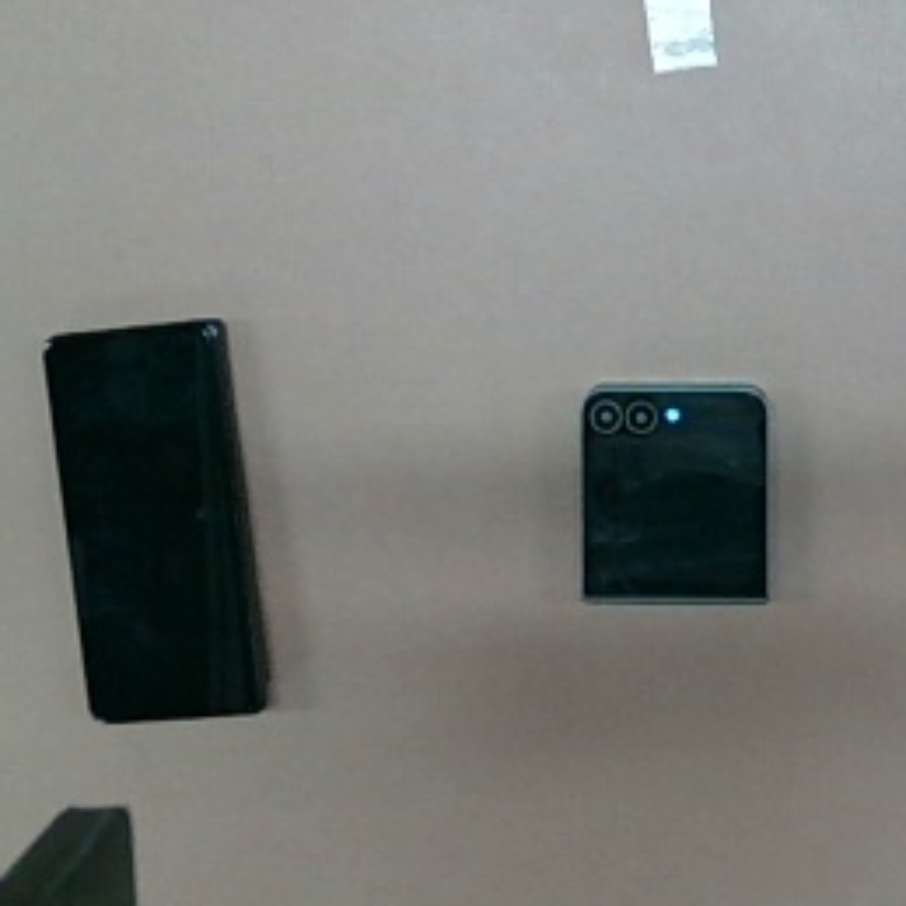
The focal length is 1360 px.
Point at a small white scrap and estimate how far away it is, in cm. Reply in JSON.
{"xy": [676, 19], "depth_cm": 50.7}
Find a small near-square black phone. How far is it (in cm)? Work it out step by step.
Position in the image: (669, 449)
Edges: (675, 386), (675, 599)
Span in pixels = 599 - 386 = 213 px
Physical span ≈ 8.3 cm
Depth = focal length * physical span / span in pixels = 1360 * 8.3 / 213 = 53.0 cm
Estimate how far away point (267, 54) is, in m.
0.52
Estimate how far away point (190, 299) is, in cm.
53.0
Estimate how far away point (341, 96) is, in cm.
51.8
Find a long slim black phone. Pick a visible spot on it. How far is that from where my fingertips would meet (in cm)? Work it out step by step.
Where the fingertips would meet: pixel (538, 846), depth ≈ 16.4 cm
Long slim black phone: pixel (141, 397), depth ≈ 52.7 cm
Ahead = object depth - fingertip depth = 52.7 - 16.4 = 36.3 cm
Right of the fingertips ≈ -17.7 cm
Down from the fingertips ≈ -3.7 cm
Distance = sqrt(ahead^2 + right^2 + down^2) = sqrt(36.3^2 + (-17.7)^2 + (-3.7)^2) = 40.6 cm
